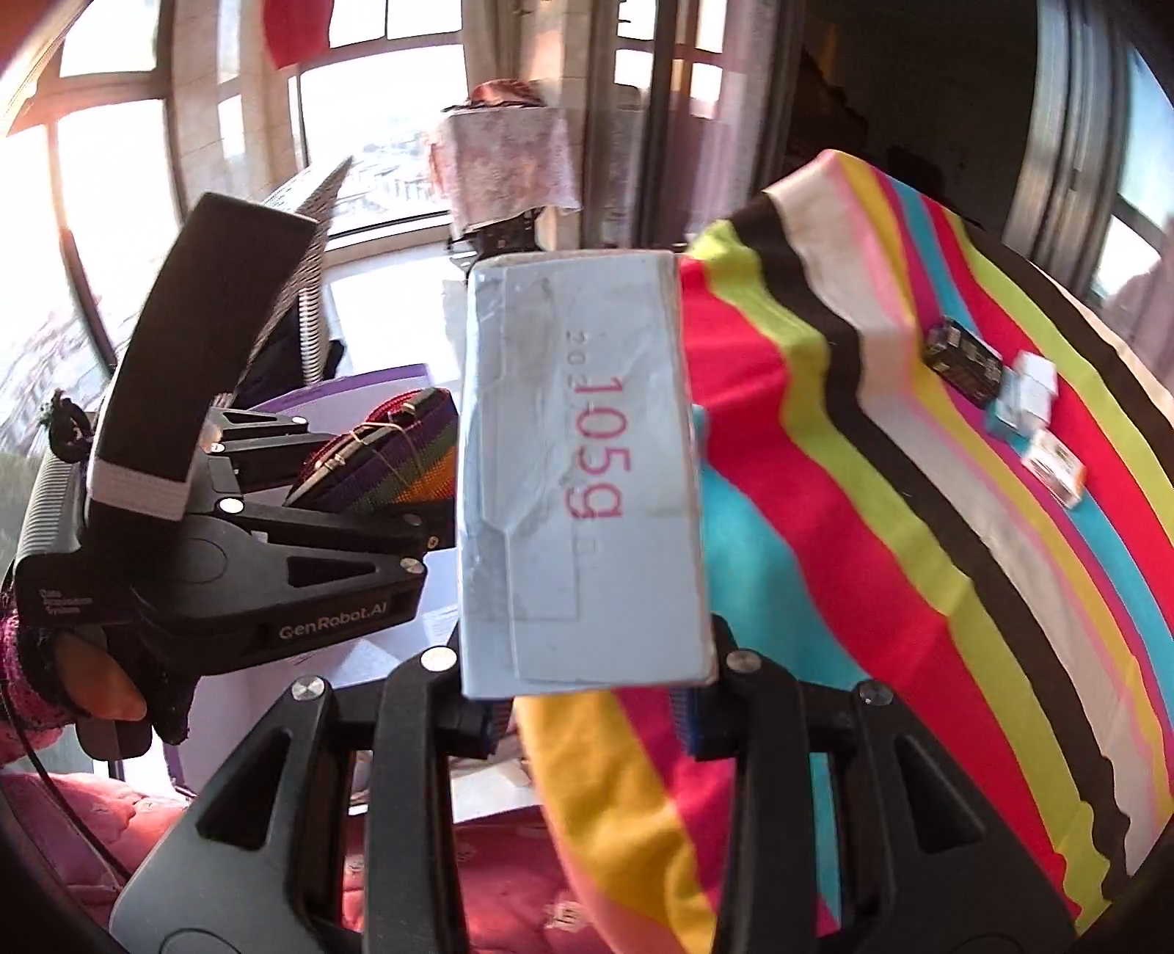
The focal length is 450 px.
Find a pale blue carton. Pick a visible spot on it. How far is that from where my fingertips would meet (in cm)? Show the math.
Where the fingertips would meet: at (595, 592), depth ≈ 12.9 cm
Pale blue carton: at (580, 478), depth ≈ 7.4 cm
Forward = object depth − fingertip depth = 7.4 − 12.9 = -5.5 cm
Right of the fingertips ≈ -0.3 cm
Down from the fingertips ≈ -3.5 cm
Straight-line distance = √(forward² + right² + down²) = √((-5.5)² + (-0.3)² + (-3.5)²) = 6.5 cm
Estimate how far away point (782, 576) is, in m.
0.20
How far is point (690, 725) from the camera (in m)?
0.07
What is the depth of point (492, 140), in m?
1.31
